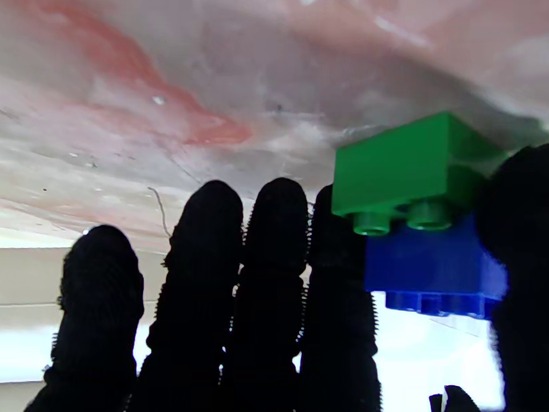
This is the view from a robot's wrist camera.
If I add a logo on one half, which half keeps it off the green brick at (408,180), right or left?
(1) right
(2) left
(2) left
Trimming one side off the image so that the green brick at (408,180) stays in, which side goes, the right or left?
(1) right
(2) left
(2) left
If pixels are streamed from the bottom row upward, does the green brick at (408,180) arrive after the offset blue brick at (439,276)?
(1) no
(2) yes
(2) yes
